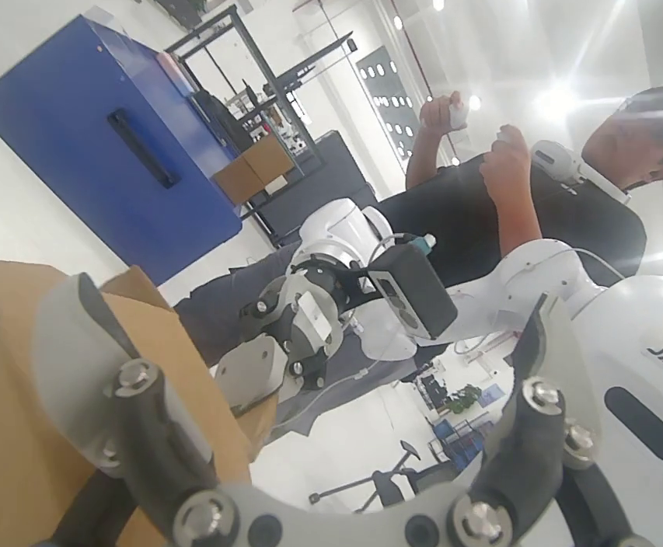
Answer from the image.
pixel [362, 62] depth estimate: 6.525 m.
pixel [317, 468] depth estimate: 2.412 m.
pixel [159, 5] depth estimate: 6.135 m.
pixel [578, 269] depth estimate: 0.459 m.
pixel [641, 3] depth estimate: 3.822 m.
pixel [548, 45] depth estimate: 4.771 m.
